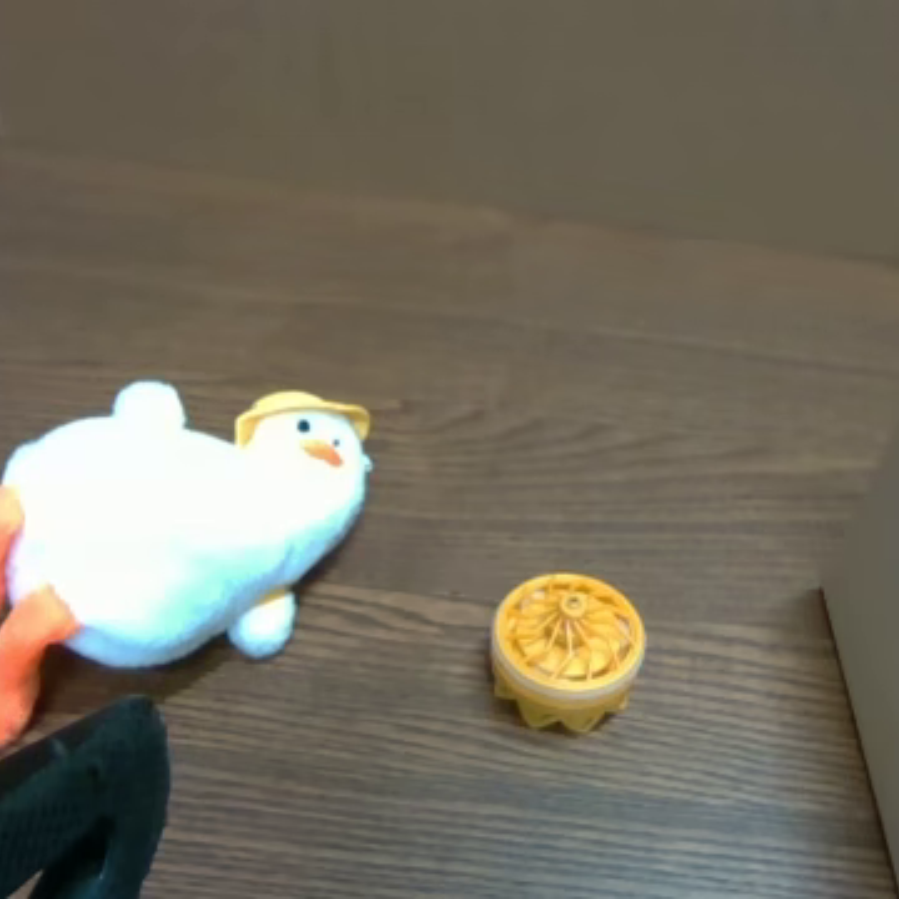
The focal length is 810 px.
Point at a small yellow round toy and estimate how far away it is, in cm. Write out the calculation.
Position in the image: (568, 623)
Edge pixels: (569, 575), (569, 727)
Size in pixels = 727 - 575 = 152 px
True size ≈ 5.4 cm
Depth = focal length × true size / size in pixels = 810 × 5.4 / 152 = 28.8 cm
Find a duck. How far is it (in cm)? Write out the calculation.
Position in the image: (146, 535)
Edge pixels: (87, 418), (170, 661)
Size in pixels = √((170 - 87)² + (661 - 418)²) = 257 px
True size ≈ 8.0 cm
Depth = focal length × true size / size in pixels = 810 × 8.0 / 257 = 25.2 cm
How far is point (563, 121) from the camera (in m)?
0.551
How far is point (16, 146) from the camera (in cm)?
58.1
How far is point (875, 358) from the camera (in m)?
0.492
